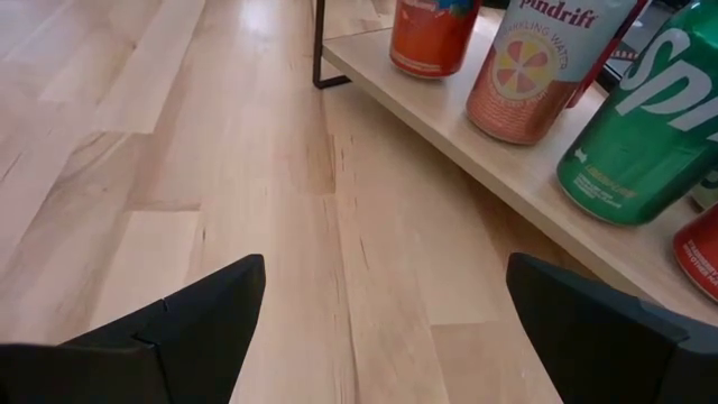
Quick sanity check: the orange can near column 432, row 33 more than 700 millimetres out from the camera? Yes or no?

no

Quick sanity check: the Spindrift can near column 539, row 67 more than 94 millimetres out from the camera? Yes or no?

yes

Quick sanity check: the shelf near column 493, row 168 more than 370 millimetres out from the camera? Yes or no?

no

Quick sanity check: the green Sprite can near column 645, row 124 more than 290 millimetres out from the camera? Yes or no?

no

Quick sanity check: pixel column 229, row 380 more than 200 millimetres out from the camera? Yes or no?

no

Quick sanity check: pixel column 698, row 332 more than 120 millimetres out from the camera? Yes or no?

no

